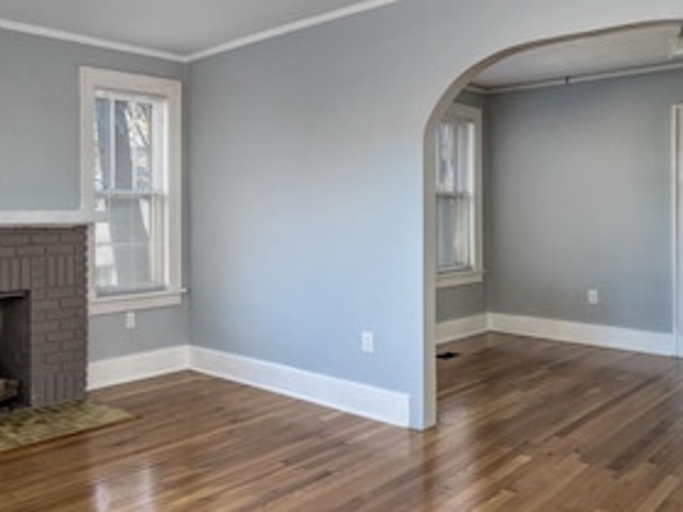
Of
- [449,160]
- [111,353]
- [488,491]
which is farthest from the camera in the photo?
[449,160]

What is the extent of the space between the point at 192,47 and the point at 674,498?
4.00 m

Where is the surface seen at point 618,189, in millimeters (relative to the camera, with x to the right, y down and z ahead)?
(2350, -585, 6868)

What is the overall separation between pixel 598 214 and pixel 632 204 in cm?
30

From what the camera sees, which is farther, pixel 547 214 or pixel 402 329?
pixel 547 214

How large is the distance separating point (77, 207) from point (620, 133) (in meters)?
4.78

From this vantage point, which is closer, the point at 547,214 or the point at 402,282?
the point at 402,282

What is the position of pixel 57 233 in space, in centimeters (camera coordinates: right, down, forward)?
(-183, -14, 429)

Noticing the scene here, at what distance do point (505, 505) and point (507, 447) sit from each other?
81 centimetres

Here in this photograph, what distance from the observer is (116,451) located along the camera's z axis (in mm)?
3567

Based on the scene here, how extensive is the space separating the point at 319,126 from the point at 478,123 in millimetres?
3150

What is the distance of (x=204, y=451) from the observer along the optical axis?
3.66 m

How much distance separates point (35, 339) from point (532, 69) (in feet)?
15.6

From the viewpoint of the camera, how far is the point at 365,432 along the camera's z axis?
13.6 ft

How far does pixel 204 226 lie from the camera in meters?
5.40

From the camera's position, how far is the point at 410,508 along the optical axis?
3.14 metres

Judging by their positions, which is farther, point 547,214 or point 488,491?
point 547,214

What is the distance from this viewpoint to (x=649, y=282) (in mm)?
6692

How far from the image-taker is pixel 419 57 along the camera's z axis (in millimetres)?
4122

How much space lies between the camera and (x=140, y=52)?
504cm

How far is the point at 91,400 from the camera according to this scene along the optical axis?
4.44 metres

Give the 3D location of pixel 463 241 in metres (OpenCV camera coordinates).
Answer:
(1.14, -0.15, 7.38)

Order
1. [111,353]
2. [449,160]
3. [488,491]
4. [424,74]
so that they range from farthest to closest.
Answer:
[449,160]
[111,353]
[424,74]
[488,491]
